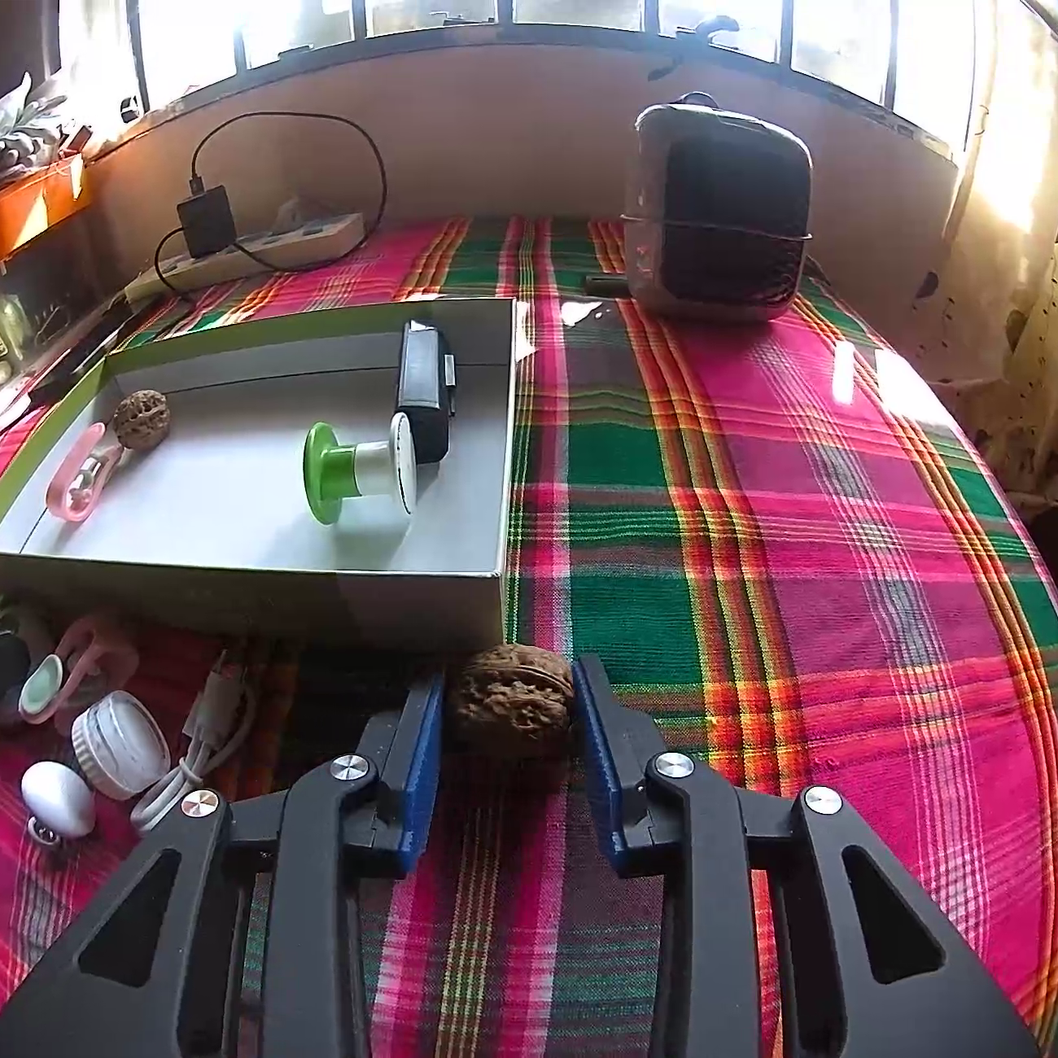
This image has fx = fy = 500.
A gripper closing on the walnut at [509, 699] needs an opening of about 2.7 cm.
